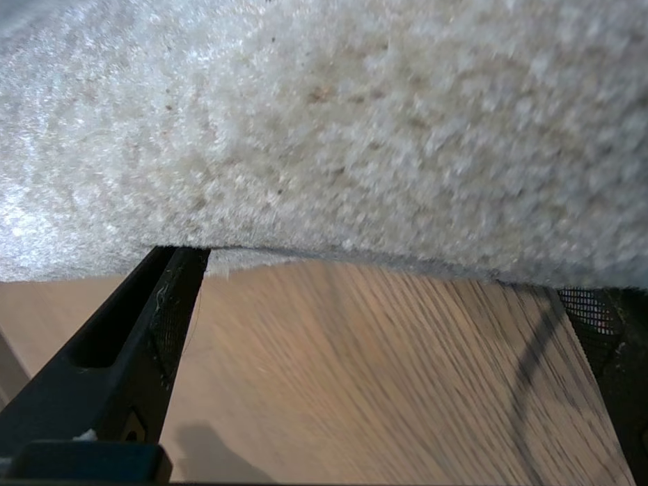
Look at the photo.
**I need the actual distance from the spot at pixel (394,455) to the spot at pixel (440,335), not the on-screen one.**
Approximately 86 mm.

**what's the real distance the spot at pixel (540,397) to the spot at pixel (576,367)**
The distance is about 21 mm.

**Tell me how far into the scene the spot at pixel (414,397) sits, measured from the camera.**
Roughly 196 mm.

